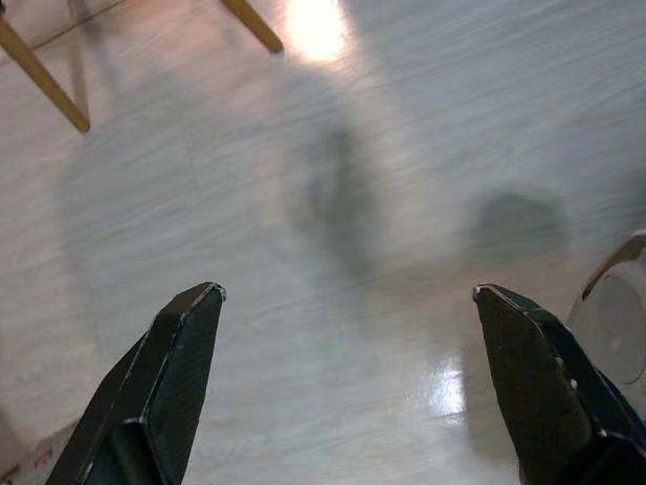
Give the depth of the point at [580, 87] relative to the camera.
0.507 m
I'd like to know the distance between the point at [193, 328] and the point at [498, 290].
0.072 m
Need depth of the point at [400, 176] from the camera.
0.552 m
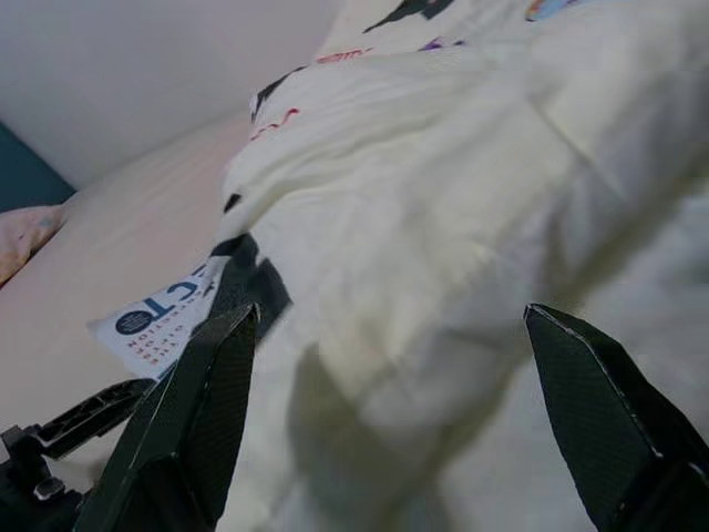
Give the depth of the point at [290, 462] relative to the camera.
0.111 m
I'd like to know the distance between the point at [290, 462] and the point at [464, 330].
0.056 m
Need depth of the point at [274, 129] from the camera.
0.351 m
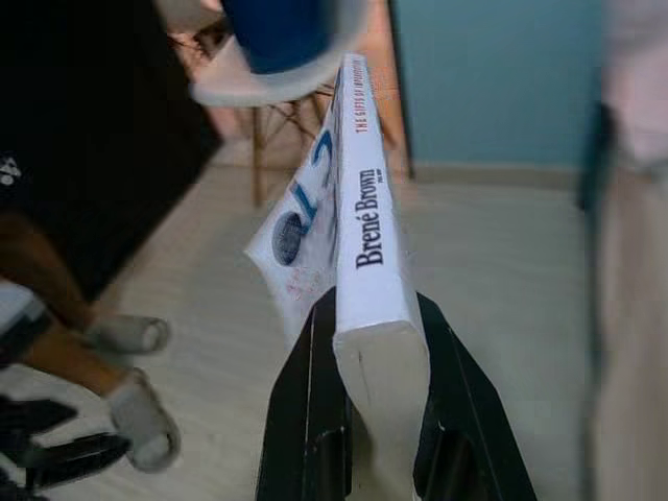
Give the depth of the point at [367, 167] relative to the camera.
0.098 m
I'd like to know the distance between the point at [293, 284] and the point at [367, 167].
0.078 m
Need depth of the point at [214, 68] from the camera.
0.962 m
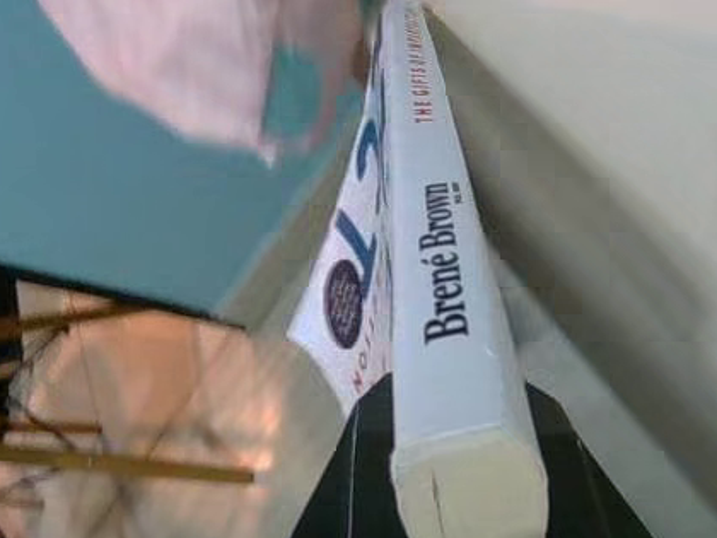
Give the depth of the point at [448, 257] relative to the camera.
0.083 m
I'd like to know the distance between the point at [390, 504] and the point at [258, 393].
0.945 m
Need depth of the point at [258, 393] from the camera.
0.989 m
